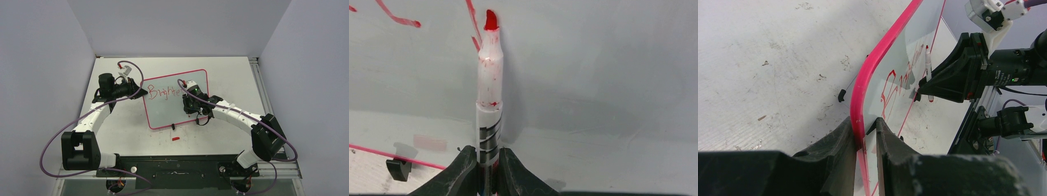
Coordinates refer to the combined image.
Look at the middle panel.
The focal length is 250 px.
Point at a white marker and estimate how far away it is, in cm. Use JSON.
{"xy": [488, 112], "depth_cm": 10.1}
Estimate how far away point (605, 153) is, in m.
0.120
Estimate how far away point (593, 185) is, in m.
0.150
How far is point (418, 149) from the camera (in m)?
0.181
